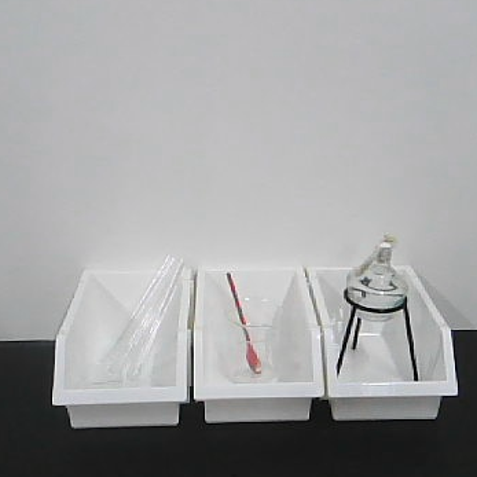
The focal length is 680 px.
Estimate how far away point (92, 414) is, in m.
0.813
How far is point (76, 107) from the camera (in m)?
0.880
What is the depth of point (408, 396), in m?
0.806
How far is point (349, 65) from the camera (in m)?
0.872
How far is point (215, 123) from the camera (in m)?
0.897
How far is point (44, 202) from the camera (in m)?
0.927
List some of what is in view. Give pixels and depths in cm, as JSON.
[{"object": "glass alcohol lamp", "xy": [377, 275], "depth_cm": 85.1}, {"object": "glass beaker in bin", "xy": [250, 345], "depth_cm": 92.7}, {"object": "clear glass tubes", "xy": [150, 319], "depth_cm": 97.0}, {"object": "red stirring rod", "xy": [252, 353], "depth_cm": 92.8}]
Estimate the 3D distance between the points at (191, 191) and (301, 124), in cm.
17.5
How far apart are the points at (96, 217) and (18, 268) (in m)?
0.141
